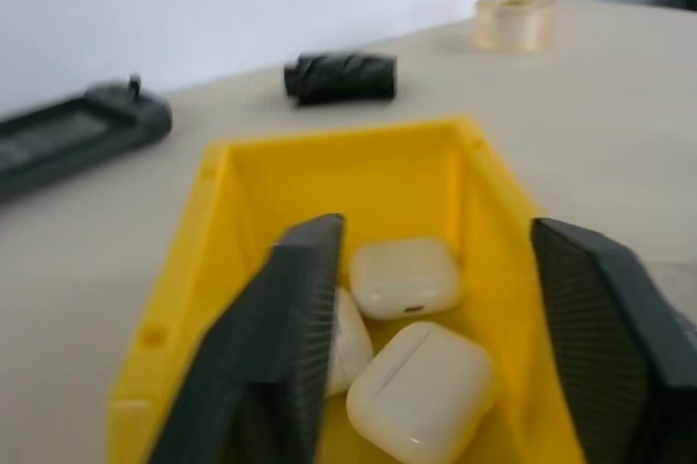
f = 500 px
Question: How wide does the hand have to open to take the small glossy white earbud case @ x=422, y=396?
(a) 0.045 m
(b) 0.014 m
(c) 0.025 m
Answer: a

